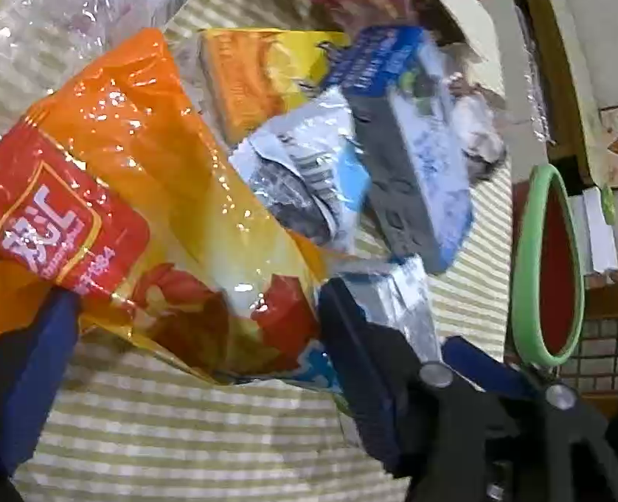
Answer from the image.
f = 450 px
### Distance of the surface at [159, 461] from the lens? Answer in centimetres.
17.7 centimeters

### Going by depth from the camera, is the surface at [198, 431] the nearer one relative to the surface at [522, 274]? Answer yes or no.
yes

### The surface at [543, 242] — depth? Answer in centimetres.
61.6 centimeters

### At what distance from the camera does the surface at [139, 213] appear? Answer in centimetres.
10.5 centimeters

